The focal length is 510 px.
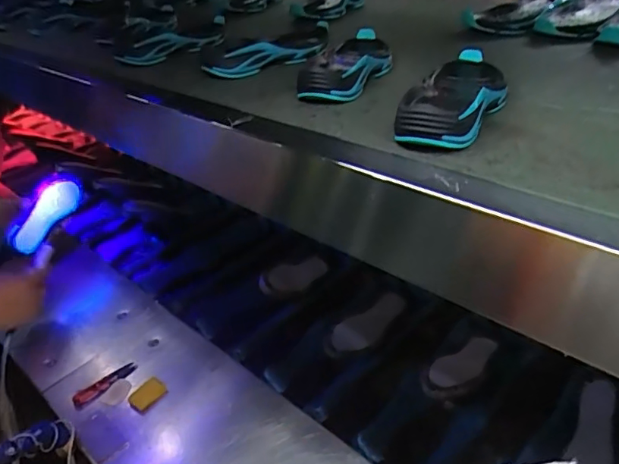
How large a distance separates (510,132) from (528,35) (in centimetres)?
37.5

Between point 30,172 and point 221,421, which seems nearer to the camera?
point 221,421

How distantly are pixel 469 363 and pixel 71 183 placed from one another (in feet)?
2.835

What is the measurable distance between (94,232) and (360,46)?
84.7 cm

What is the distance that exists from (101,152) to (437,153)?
1.490 metres

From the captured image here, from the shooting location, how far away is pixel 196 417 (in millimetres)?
754

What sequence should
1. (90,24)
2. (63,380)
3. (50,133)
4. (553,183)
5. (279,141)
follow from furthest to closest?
(50,133) > (90,24) > (63,380) > (279,141) > (553,183)

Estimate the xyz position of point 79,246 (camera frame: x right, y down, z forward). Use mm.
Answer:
(-494, 32, 1088)

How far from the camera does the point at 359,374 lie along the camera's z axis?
2.768 ft

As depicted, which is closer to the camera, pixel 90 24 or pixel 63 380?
pixel 63 380

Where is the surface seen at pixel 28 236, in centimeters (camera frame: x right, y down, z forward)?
(-54.3, 0.8, 97.9)

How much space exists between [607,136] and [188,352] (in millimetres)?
682

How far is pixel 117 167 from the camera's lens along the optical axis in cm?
155.8

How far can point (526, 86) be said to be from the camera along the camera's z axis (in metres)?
0.565

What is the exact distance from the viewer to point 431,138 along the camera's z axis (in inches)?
17.17

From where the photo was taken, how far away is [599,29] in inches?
26.80

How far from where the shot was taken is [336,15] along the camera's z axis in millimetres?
1001

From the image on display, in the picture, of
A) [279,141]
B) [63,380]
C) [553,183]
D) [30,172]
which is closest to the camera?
[553,183]

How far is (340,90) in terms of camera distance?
57.1cm

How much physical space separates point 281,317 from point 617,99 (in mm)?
659

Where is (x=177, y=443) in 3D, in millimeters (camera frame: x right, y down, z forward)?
(-189, 302, 724)

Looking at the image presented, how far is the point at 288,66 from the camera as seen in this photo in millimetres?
724

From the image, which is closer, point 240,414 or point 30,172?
point 240,414
